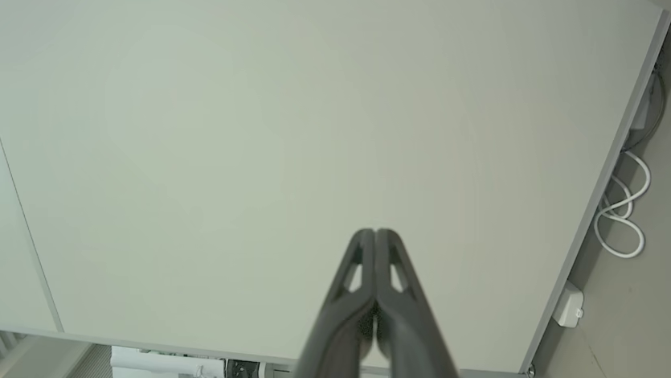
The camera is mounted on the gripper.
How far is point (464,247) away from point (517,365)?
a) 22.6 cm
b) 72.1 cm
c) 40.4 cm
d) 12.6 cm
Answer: c) 40.4 cm
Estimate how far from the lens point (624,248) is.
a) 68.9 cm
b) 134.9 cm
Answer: a) 68.9 cm
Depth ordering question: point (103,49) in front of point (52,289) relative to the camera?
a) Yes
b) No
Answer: a) Yes
